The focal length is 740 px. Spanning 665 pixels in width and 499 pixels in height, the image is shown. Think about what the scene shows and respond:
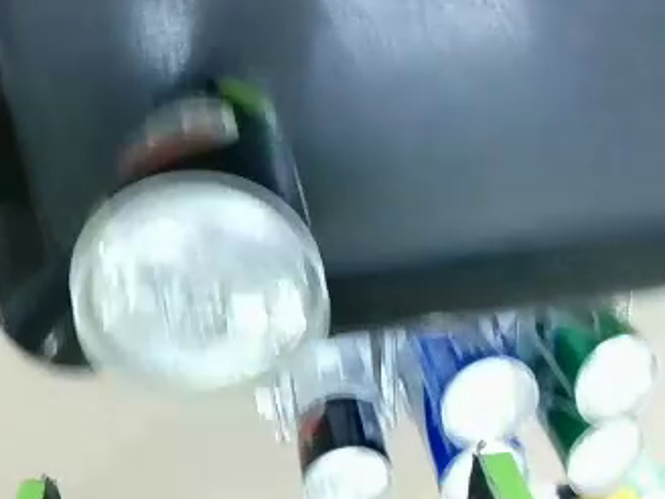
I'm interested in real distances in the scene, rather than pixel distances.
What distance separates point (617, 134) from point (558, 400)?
0.580 feet

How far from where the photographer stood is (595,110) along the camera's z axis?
29.7cm

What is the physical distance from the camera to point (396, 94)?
11.18 inches

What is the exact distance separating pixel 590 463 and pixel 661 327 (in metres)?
0.19

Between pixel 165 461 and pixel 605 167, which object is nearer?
pixel 605 167

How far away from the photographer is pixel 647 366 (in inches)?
14.71

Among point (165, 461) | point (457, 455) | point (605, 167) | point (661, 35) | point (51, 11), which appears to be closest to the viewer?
point (51, 11)

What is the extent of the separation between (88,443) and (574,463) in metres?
0.35

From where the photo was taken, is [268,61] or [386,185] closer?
[268,61]

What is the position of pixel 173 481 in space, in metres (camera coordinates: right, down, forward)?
(-0.120, 0.180, 0.540)

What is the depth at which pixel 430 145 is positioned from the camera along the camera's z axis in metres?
0.29

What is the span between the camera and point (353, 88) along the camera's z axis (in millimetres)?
280

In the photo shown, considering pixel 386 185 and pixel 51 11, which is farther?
pixel 386 185

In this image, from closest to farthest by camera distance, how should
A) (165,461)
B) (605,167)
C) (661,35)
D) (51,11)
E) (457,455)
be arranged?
(51,11) → (661,35) → (605,167) → (457,455) → (165,461)

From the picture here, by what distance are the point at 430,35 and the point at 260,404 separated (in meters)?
0.32

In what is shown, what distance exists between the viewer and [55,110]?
26.5cm

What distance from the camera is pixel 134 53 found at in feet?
0.86

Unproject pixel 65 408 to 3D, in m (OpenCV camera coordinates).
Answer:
(-0.193, 0.117, 0.503)

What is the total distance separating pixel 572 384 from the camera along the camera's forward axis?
0.38 m

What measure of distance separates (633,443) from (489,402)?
0.11 meters

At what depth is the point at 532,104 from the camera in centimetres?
29.3

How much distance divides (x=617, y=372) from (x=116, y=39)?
295 mm

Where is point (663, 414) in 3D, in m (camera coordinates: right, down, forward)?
(0.288, 0.135, 0.578)
